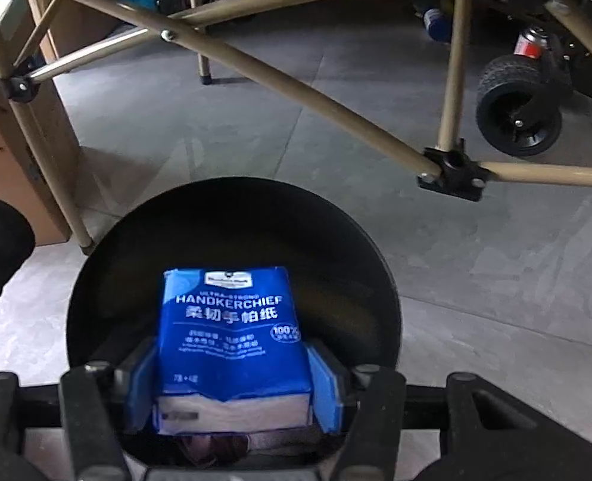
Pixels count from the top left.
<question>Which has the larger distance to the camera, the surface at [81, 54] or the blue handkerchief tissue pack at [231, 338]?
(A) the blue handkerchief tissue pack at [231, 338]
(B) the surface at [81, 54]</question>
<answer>(B) the surface at [81, 54]</answer>
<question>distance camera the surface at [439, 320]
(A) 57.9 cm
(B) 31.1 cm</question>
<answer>(A) 57.9 cm</answer>
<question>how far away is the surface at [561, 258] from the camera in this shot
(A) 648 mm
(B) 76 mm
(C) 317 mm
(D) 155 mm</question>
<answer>(A) 648 mm</answer>
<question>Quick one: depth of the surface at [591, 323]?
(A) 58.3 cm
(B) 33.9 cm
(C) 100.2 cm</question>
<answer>(A) 58.3 cm</answer>
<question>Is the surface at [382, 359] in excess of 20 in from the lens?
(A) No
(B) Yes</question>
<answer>(A) No</answer>
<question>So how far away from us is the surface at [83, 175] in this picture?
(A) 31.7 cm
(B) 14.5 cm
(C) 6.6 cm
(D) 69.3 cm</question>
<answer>(D) 69.3 cm</answer>
